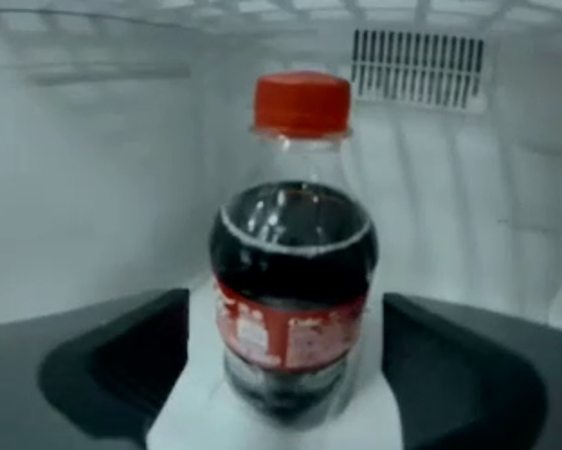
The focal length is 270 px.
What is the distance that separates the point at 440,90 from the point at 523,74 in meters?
0.055

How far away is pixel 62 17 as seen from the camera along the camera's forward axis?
95mm

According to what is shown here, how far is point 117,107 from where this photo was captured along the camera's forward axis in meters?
0.149

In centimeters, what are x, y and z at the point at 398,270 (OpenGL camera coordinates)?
(9.2, -3.8, -20.7)

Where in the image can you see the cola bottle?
(294, 258)

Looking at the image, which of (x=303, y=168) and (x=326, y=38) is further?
(x=326, y=38)

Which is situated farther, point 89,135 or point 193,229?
point 193,229

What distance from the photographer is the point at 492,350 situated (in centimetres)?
4.7

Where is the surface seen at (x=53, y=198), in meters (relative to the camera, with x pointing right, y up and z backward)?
(-0.133, 0.009, -0.132)

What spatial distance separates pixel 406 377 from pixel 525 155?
0.160 m

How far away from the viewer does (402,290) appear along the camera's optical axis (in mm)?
213

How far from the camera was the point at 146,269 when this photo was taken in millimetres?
208

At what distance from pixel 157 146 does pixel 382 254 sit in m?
0.191

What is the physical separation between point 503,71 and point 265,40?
0.165 m

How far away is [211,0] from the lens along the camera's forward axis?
108 mm

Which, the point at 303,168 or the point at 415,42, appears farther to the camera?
the point at 415,42

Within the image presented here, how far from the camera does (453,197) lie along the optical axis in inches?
6.65

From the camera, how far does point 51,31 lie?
0.094 meters
